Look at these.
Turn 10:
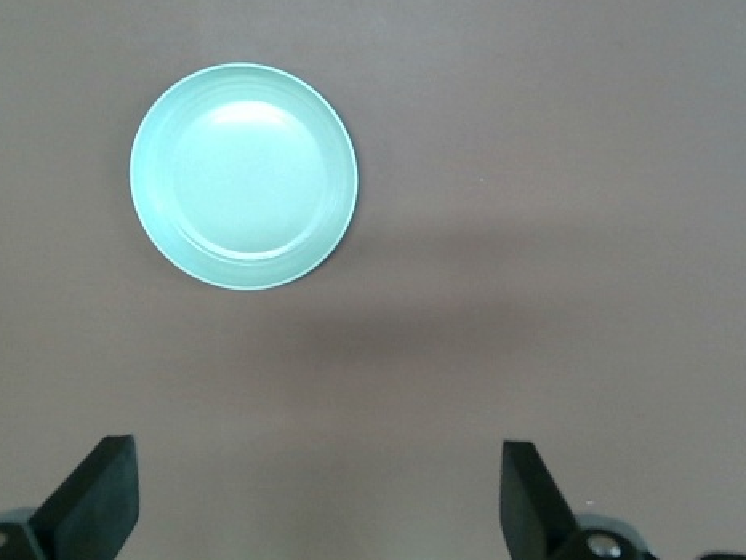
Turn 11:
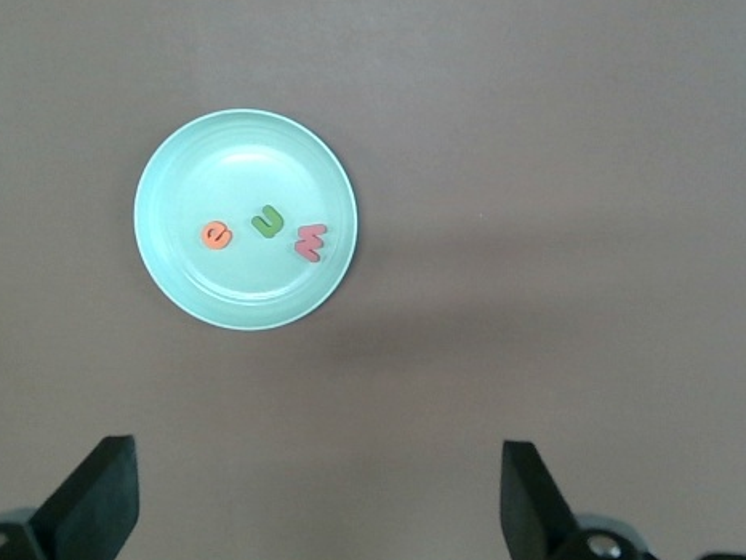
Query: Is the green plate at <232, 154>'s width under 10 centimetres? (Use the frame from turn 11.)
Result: no
